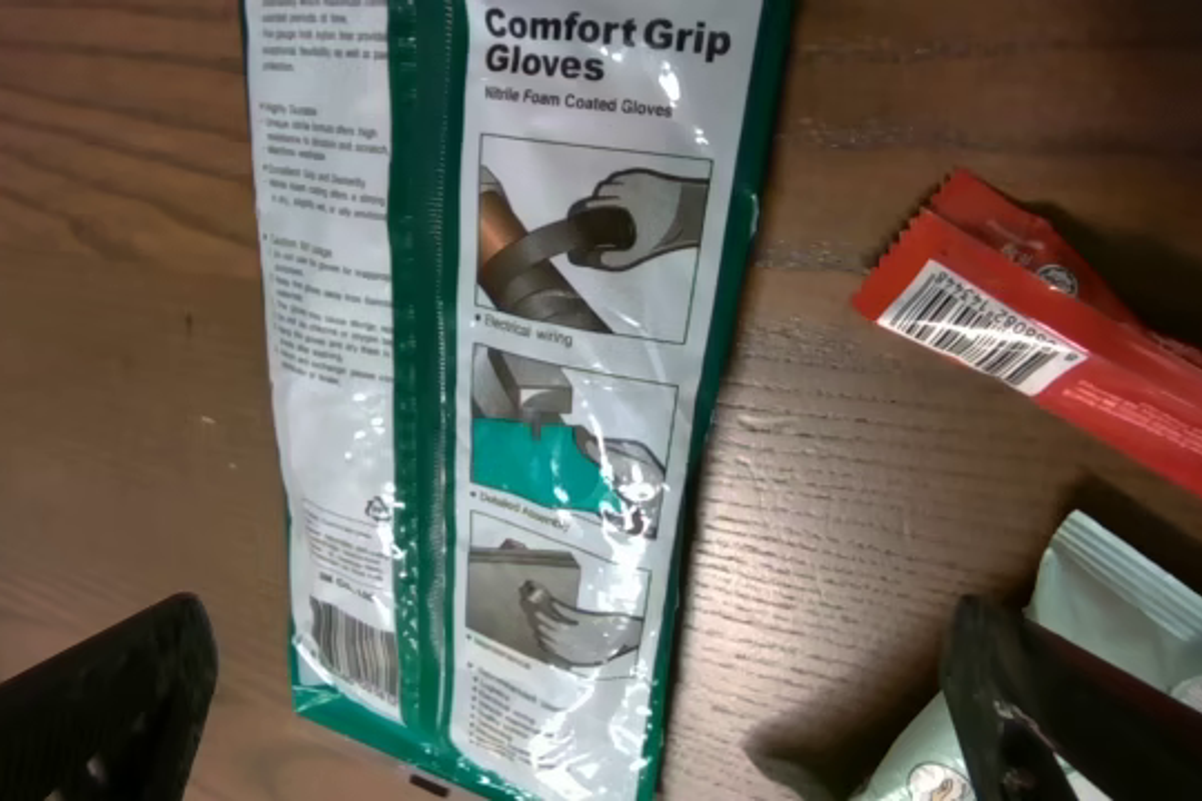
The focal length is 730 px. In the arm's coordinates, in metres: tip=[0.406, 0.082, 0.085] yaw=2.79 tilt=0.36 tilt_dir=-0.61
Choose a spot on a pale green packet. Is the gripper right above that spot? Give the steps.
Pale green packet: at (1107, 601)
Going straight down, the gripper lands at: (690, 445)
Offset right in the picture: about 0.087 m
Offset up in the picture: about -0.023 m
Picture right, in the arm's axes = (cos(yaw), sin(yaw)) = (cos(2.79), sin(2.79)) = (-0.939, 0.344)
Picture up, in the arm's axes = (-sin(yaw), cos(yaw)) = (-0.344, -0.939)
Move = offset right * picture right + offset up * picture up = 0.087 * (-0.939, 0.344) + (-0.023) * (-0.344, -0.939) = (-0.074, 0.052) m
New position = tip + move = (0.406, 0.082) + (-0.074, 0.052) = (0.332, 0.134) m
Length of the move = sqrt((-0.074)^2 + 0.052^2) = 0.090 m
Lined up (within 0.02 m)? 0.090 >= 0.02, so no
